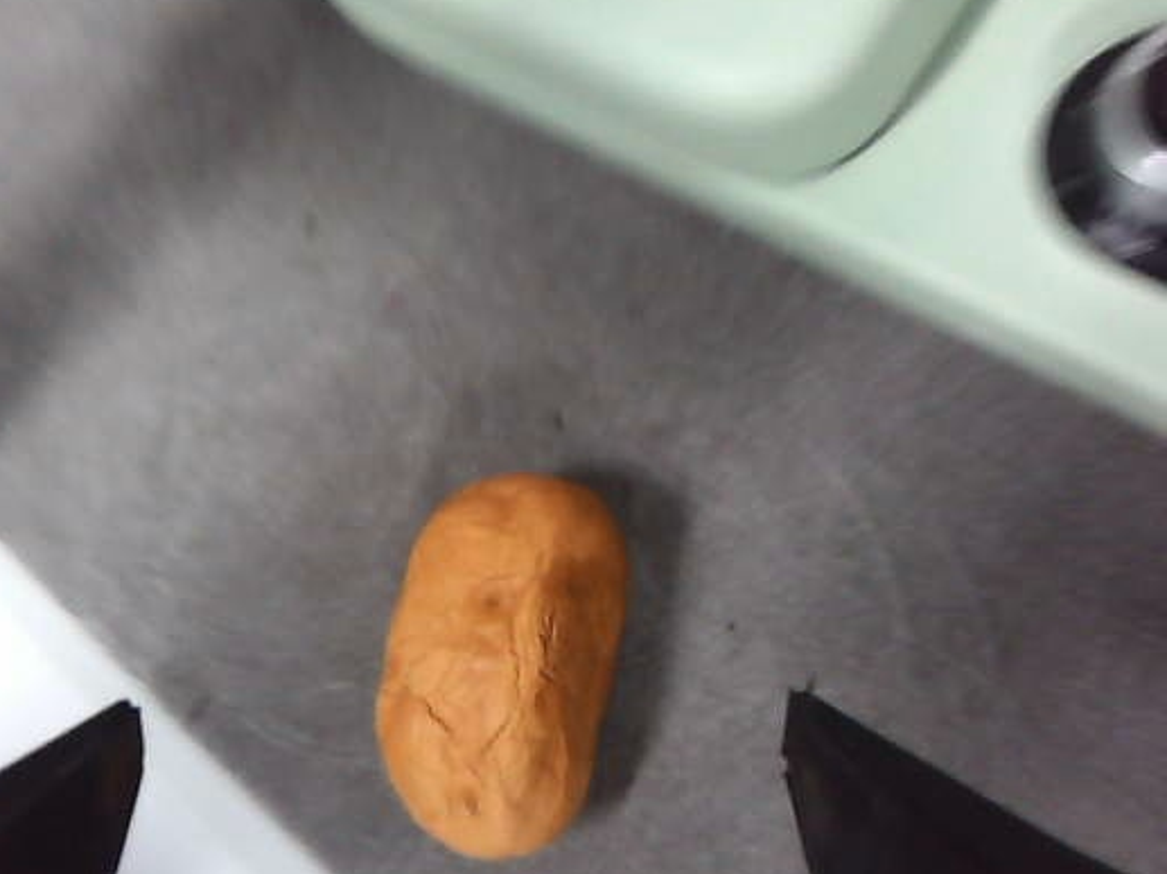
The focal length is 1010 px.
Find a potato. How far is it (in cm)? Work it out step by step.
Pixel: (504, 660)
Edge pixels: (460, 852), (538, 474)
Apparent size = sqrt((538 - 460)**2 + (852 - 474)**2) = 386 px
Physical size ~ 9.1 cm
Depth = focal length * physical size / apparent size = 1010 * 9.1 / 386 = 23.8 cm
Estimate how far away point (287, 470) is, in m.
0.320
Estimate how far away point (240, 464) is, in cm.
32.8
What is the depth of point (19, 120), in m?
0.396
